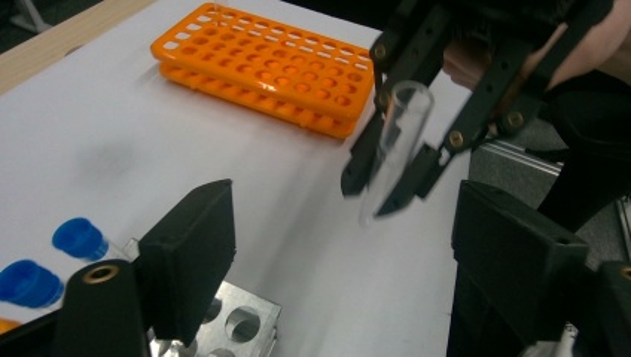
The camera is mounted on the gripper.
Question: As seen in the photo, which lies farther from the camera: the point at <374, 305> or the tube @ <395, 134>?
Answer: The point at <374, 305>

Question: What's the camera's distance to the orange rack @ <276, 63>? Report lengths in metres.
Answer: 0.360 m

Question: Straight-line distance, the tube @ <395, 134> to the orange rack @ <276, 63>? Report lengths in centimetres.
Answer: 27.3 cm

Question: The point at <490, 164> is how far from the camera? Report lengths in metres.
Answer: 1.292 m

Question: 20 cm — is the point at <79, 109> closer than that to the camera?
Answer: No

